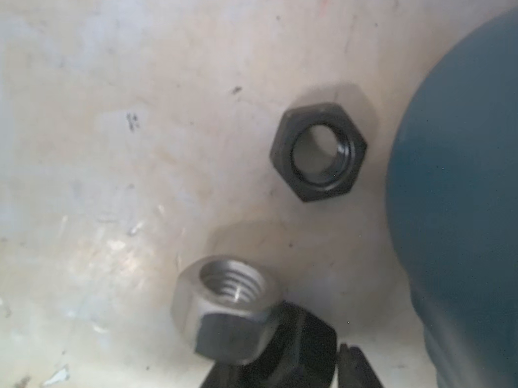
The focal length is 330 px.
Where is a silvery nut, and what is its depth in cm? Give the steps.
Position in the image: (228, 295)
Endpoints: (173, 297), (278, 321)
Size in pixels = √((278 − 173)² + (321 − 297)²) = 108 px
Physical size ≈ 2.6 cm
Distance from the camera = focal length × physical size / size in pixels = 330 × 2.6 / 108 = 7.9 cm
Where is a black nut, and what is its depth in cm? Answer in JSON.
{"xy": [317, 167], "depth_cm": 9.0}
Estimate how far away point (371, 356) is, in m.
0.108
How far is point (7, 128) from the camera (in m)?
0.078
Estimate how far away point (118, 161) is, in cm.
8.4
